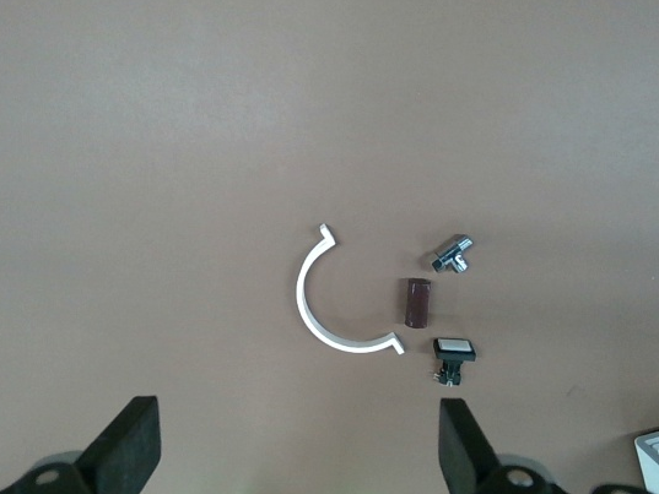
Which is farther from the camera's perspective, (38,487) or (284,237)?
(284,237)

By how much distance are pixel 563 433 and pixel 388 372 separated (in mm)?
264

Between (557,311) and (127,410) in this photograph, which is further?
(557,311)

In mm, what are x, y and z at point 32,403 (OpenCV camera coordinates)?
(-437, 231, 694)

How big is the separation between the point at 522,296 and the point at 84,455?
23.76 inches

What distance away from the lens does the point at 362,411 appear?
672 millimetres

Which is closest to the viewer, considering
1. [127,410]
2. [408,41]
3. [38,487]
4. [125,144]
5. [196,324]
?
[38,487]

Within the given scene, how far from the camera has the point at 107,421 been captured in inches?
27.32

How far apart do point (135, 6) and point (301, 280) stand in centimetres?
39.8

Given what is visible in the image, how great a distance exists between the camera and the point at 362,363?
0.658m

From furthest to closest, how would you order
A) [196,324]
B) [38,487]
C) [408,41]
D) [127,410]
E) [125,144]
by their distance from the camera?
1. [196,324]
2. [125,144]
3. [408,41]
4. [127,410]
5. [38,487]

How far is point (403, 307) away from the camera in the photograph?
0.640m

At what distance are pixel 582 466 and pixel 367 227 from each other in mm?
463

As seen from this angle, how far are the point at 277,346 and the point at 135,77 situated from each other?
1.305 feet

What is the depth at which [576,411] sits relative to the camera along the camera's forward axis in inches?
25.91

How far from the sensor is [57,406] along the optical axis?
2.272 feet

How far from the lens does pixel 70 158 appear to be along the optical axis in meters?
0.622

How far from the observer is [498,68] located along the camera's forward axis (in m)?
0.577

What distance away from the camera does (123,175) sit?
2.044 feet

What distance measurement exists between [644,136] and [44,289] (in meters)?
0.816

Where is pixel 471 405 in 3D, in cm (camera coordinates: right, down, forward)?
(19.9, 22.1, 66.3)

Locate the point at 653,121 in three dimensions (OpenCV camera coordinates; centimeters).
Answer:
(39.9, -15.4, 58.1)
